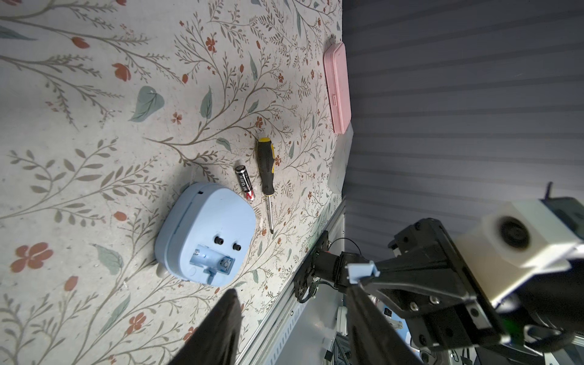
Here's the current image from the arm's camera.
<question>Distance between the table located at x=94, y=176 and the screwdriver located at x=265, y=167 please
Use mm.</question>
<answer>Approximately 182 mm.</answer>
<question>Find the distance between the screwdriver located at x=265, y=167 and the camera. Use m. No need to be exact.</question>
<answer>Approximately 0.29 m.</answer>
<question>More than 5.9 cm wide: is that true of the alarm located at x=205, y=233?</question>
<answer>Yes.</answer>
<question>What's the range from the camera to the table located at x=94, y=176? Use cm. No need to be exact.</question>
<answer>Approximately 15 cm.</answer>
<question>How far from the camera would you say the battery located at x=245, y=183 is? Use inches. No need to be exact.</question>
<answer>Approximately 11 in.</answer>
